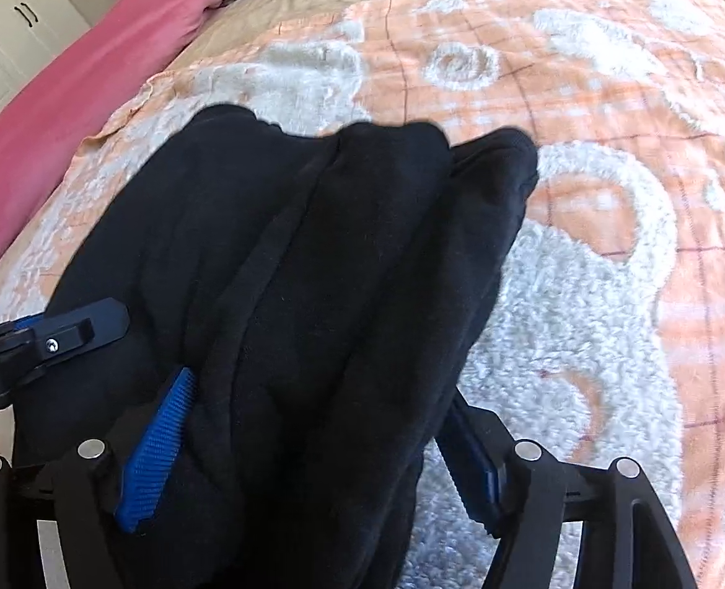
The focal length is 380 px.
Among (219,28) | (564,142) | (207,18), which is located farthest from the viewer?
(207,18)

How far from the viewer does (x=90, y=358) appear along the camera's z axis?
0.390ft

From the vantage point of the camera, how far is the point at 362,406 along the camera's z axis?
0.085 meters

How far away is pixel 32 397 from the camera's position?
10.8 centimetres

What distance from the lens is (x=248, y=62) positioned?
0.351 metres

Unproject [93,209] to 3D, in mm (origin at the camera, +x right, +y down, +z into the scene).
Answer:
(-296, -93, 338)

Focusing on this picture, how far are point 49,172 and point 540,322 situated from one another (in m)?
0.727

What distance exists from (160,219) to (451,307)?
0.134 metres

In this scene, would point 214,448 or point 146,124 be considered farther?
point 146,124

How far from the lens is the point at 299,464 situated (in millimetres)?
86

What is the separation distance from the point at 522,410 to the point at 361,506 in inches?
3.01

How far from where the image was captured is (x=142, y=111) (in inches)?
17.54

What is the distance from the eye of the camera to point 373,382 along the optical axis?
0.087 m

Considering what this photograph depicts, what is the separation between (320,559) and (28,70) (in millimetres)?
2803

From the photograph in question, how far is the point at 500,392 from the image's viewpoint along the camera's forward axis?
0.132m

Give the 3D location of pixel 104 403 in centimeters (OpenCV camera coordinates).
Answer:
(-9.1, 4.1, 11.0)

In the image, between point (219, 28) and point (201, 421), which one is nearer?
point (201, 421)

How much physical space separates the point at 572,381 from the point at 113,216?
0.220 m

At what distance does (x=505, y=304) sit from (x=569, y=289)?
0.028 meters

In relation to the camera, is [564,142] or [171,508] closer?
[171,508]

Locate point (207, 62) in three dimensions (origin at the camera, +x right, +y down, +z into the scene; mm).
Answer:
(-225, -353, 462)

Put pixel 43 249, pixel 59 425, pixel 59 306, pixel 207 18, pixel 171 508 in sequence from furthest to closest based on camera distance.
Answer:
pixel 207 18, pixel 43 249, pixel 59 306, pixel 59 425, pixel 171 508

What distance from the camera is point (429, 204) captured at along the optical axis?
112mm
